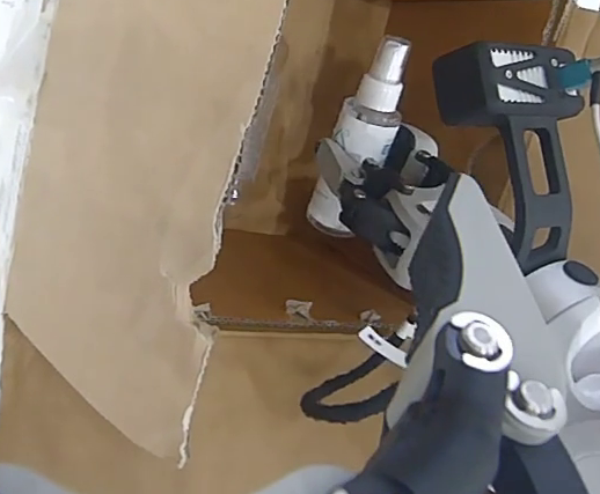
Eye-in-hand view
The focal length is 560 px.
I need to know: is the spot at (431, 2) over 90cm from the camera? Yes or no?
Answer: No.
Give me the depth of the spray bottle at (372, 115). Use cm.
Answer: The camera sees the spray bottle at (372, 115) at a depth of 38cm.
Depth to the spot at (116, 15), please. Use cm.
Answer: The range from the camera to the spot at (116, 15) is 18cm.
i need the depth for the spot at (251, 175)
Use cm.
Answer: The spot at (251, 175) is at a depth of 47cm.
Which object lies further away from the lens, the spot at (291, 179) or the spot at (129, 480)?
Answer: As for the spot at (291, 179) and the spot at (129, 480), the farther away is the spot at (291, 179).
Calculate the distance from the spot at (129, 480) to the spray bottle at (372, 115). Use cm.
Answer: The distance of the spot at (129, 480) from the spray bottle at (372, 115) is about 26cm.
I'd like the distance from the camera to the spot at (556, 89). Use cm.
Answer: From the lens, the spot at (556, 89) is about 29cm away.
